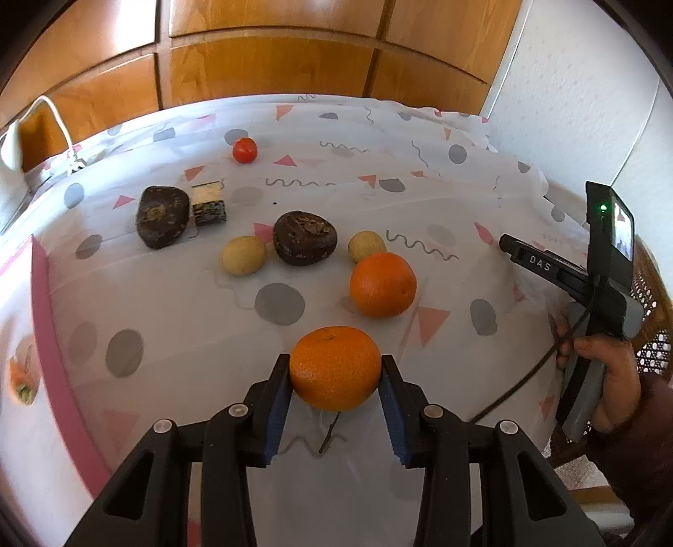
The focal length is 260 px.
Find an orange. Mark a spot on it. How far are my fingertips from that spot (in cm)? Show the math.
Where the fingertips would meet: pixel (334, 360), depth: about 13.1 cm
Orange: pixel (335, 368), depth: about 9.8 cm
Forward = object depth - fingertip depth = 9.8 - 13.1 = -3.3 cm
Right of the fingertips: about 0.1 cm
Down from the fingertips: about -0.5 cm
Straight-line distance = sqrt(forward^2 + right^2 + down^2) = sqrt((-3.3)^2 + 0.1^2 + (-0.5)^2) = 3.3 cm
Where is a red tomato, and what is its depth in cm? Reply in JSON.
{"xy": [245, 150], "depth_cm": 23.2}
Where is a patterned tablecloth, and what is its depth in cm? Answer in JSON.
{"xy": [168, 320], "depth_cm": 13.2}
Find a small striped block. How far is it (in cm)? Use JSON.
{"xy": [208, 203], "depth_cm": 16.3}
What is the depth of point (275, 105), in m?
0.275
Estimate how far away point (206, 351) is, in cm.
12.7
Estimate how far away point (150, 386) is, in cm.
10.7
